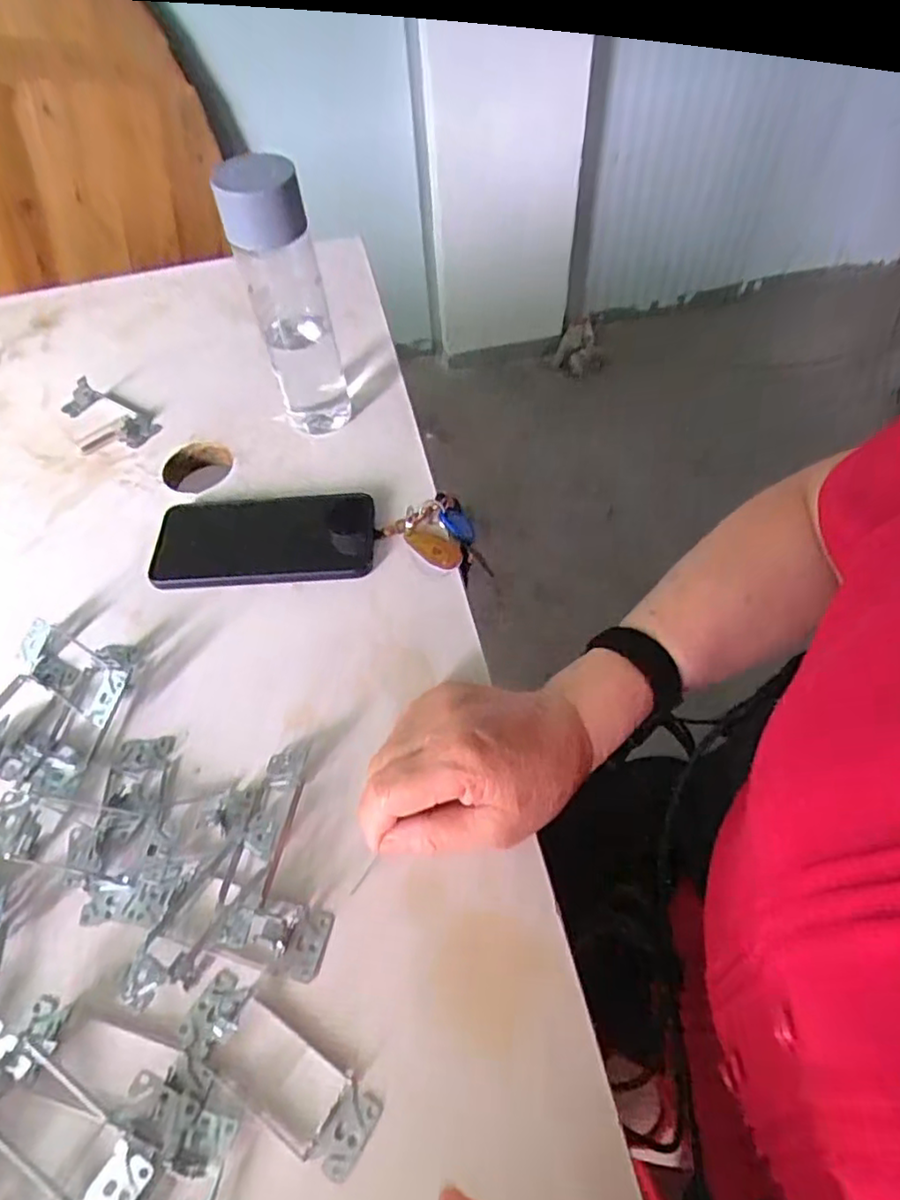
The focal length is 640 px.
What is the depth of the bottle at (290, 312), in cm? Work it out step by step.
Edge pixels: (247, 152), (317, 435)
Actual size across the view ≈ 22.6 cm
Size in the image = √((317 - 247)² + (435 - 152)²) = 292 px
Distance = focal length · actual size / size in the image = 640 · 22.6 / 292 = 49.5 cm
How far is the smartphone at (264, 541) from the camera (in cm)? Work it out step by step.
Edge pixels: (154, 547), (378, 534)
Actual size across the view ≈ 17.1 cm
Size in the image = √((378 - 154)² + (547 - 534)²) = 224 px
Distance = focal length · actual size / size in the image = 640 · 17.1 / 224 = 48.9 cm
